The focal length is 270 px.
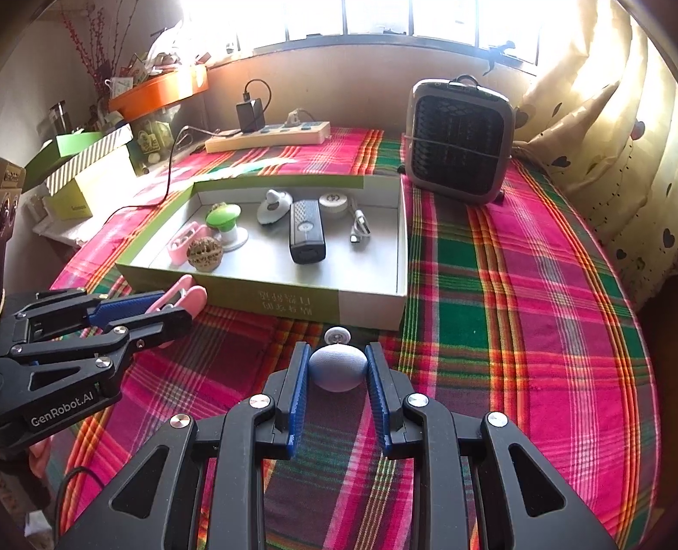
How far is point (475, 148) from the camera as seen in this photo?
0.729 ft

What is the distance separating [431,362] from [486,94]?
0.251 metres

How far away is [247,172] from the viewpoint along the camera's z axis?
0.353 meters

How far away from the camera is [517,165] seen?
39.0cm

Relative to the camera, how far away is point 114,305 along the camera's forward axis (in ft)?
0.377

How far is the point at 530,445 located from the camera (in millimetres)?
49

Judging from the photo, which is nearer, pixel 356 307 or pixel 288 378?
pixel 288 378

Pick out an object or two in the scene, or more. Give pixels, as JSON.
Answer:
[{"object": "window", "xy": [380, 15]}]

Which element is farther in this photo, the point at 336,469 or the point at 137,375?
the point at 137,375

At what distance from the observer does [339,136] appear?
45.3cm

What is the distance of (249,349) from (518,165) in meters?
0.523

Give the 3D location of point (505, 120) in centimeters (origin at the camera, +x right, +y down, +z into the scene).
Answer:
(16.3, -15.3, 18.9)

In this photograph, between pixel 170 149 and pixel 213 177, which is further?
pixel 170 149

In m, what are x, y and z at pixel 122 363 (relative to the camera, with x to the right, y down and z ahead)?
(-0.095, 0.038, 0.083)

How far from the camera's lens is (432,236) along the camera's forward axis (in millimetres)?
233

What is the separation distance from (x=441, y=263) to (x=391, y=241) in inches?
1.83

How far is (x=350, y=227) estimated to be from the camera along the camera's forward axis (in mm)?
241

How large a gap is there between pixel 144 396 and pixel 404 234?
0.217 metres
